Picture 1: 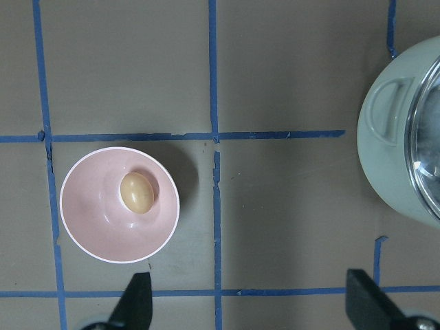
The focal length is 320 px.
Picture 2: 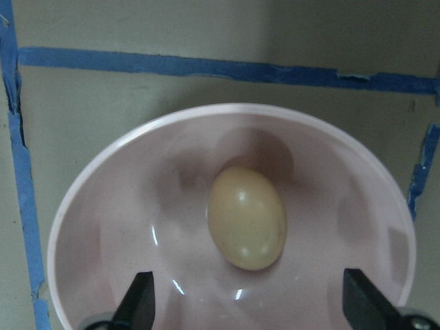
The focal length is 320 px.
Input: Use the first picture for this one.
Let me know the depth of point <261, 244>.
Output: Roughly 18.7 in from the viewpoint.
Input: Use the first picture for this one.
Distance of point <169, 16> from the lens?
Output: Depth: 16.9 in.
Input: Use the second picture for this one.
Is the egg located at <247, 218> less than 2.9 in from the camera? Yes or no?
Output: No.
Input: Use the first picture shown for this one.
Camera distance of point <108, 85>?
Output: About 17.4 in from the camera.
